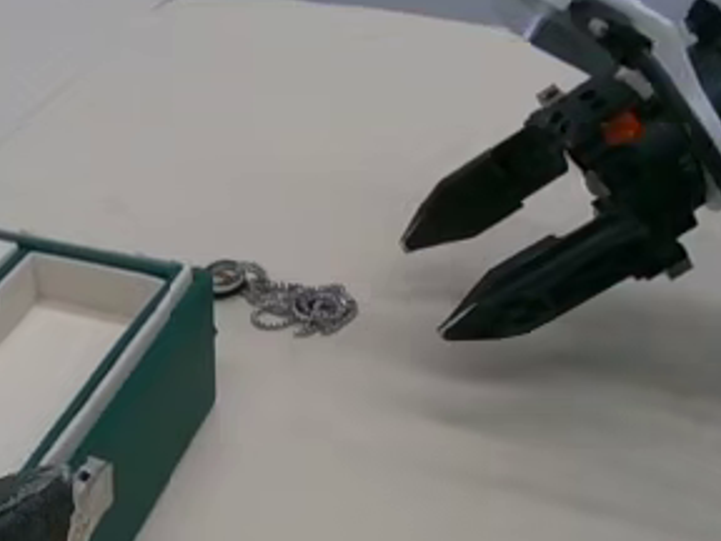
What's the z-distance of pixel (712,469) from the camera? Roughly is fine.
The depth is 34 cm.
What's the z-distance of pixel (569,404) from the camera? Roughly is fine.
The depth is 37 cm.
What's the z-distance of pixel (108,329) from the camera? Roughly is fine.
The depth is 33 cm.
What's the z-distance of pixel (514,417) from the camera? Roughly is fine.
The depth is 36 cm.
